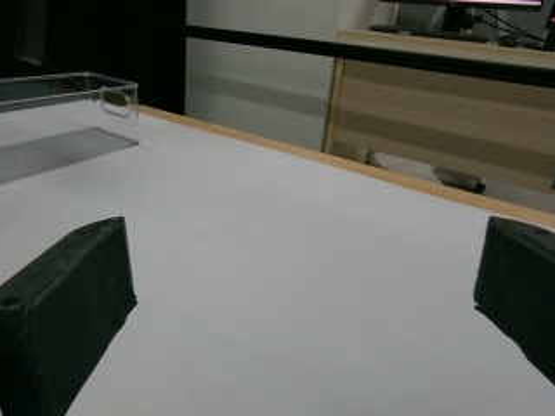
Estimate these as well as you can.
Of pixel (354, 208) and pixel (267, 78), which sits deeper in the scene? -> Pixel (267, 78).
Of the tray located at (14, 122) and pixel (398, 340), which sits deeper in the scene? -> The tray located at (14, 122).
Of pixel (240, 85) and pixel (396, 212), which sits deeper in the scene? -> Pixel (240, 85).
